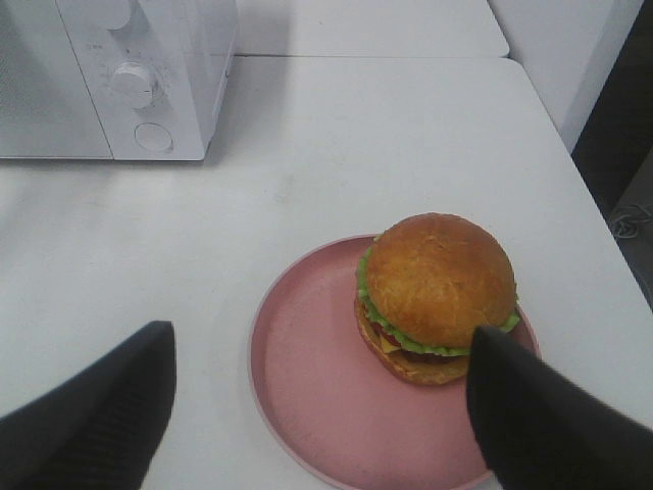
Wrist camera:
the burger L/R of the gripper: right
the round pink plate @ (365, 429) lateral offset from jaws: right 3.0 cm
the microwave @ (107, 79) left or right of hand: left
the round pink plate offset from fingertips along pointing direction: 17.2 cm
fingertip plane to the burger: 18.6 cm
